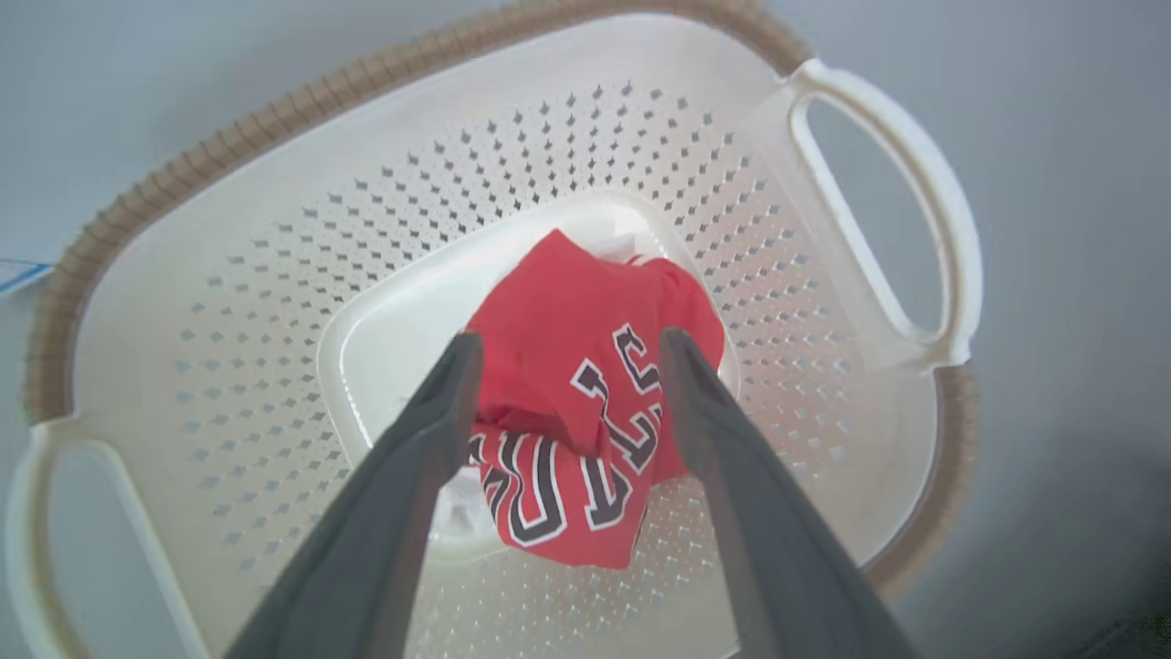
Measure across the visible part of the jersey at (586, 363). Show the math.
True span ≈ 13.9 cm
Endpoints: (527, 550), (619, 263)
Span in the image = √((619 − 527)² + (550 − 263)²) = 301 px
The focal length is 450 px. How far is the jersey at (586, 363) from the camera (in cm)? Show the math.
Depth = focal length × true span / span in the image = 450 × 13.9 / 301 = 20.8 cm
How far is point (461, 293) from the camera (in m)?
0.304
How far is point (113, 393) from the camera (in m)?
0.168
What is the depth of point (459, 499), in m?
0.286
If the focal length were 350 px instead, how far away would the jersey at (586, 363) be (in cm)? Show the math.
Depth = focal length × true span / span in the image = 350 × 13.9 / 301 = 16.2 cm
